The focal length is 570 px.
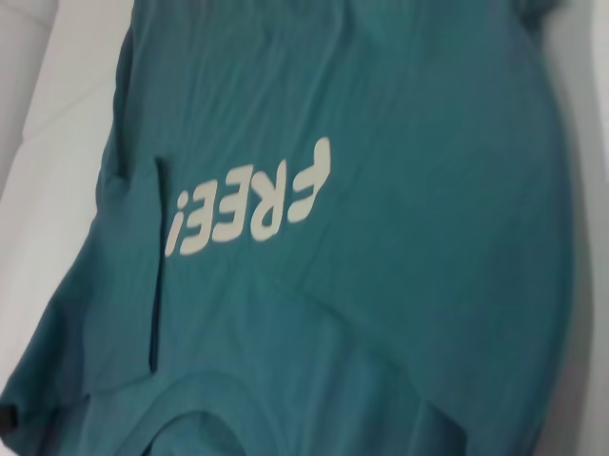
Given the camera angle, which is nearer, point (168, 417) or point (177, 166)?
point (168, 417)

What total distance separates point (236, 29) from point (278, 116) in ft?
0.42

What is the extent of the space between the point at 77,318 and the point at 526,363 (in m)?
0.39

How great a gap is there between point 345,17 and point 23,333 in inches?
19.39

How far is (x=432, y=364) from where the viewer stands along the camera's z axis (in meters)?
0.25

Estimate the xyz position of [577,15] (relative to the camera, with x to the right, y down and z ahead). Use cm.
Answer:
(11.5, -9.3, 25.0)

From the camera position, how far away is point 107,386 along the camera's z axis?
1.445ft

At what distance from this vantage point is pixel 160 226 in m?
0.46

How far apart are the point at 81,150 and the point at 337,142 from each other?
43.9cm

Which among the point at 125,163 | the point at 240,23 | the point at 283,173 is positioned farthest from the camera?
the point at 125,163

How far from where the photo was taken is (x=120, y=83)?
597 millimetres

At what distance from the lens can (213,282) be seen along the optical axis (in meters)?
0.38

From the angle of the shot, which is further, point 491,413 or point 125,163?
point 125,163

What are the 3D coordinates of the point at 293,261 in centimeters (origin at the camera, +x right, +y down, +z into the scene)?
(-1.0, 1.8, 33.1)

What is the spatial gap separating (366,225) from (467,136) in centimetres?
6.7

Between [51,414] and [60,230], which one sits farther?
[60,230]

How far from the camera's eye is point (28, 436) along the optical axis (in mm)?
472

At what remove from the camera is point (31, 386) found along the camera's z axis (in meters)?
0.47

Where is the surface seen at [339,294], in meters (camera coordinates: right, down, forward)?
(0.015, 0.033, 0.298)

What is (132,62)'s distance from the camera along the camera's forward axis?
0.61 m

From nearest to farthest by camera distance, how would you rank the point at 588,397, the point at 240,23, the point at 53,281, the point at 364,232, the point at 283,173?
the point at 588,397
the point at 364,232
the point at 283,173
the point at 240,23
the point at 53,281

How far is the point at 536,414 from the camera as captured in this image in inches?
8.66

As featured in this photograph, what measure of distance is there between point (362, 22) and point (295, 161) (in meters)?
0.09
